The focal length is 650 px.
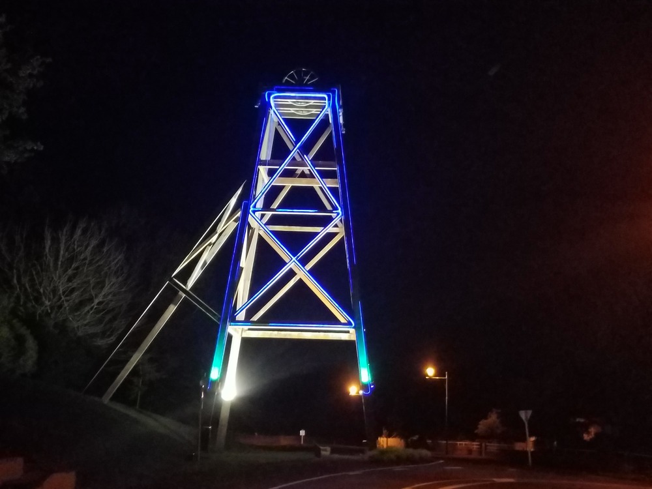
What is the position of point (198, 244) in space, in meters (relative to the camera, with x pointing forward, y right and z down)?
(19.94, -3.91, 0.01)

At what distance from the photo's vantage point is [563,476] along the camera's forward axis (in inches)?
727

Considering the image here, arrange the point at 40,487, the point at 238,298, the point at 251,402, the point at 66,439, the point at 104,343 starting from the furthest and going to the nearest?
the point at 251,402, the point at 104,343, the point at 238,298, the point at 66,439, the point at 40,487

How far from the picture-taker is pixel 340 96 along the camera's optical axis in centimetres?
1881

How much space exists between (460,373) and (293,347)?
15.2 meters

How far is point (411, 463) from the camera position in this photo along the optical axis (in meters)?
21.1

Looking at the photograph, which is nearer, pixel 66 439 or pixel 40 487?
pixel 40 487

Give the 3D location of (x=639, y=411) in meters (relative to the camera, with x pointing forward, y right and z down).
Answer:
(31.73, 15.29, 8.13)

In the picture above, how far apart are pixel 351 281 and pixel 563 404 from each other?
82.4 feet

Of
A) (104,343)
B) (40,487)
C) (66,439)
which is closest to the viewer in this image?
(40,487)

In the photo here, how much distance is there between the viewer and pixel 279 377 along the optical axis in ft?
125

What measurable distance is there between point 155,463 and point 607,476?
1378cm

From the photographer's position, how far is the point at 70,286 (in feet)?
75.0

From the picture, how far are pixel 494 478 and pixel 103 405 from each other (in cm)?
1041

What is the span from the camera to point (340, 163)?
1839cm

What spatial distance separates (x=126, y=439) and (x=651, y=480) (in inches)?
565

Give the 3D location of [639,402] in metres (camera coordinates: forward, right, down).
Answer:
(31.89, 15.39, 7.75)

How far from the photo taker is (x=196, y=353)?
30.2 metres

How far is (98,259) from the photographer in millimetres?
24781

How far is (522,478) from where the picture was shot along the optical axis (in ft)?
54.6

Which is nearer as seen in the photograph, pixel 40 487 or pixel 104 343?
pixel 40 487

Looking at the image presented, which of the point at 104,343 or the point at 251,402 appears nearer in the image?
the point at 104,343

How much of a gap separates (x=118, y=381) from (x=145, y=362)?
7.41 m
